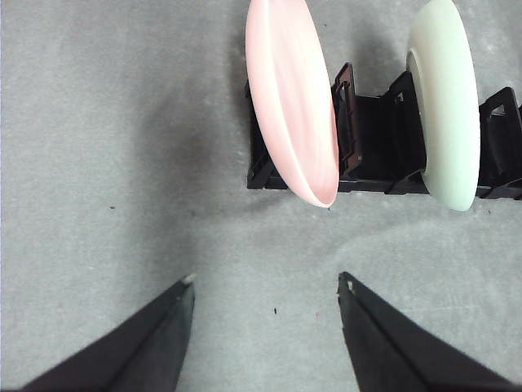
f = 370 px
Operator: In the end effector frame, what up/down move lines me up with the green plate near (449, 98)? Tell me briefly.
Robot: Looks like 4.2 centimeters up.
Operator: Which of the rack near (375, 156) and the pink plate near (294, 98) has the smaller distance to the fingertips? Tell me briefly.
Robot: The nearer one: the pink plate.
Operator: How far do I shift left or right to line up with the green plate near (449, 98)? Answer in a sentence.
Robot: My estimate is 13.6 centimeters right.
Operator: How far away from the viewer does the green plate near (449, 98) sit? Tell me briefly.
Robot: 28.1 centimeters or so.
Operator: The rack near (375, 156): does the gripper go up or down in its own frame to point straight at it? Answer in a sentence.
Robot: The gripper should go down.
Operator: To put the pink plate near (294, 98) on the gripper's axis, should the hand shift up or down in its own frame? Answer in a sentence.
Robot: Shift up.
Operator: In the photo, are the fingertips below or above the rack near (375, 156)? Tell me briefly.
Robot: In the photo, the fingertips are below the rack near (375, 156).
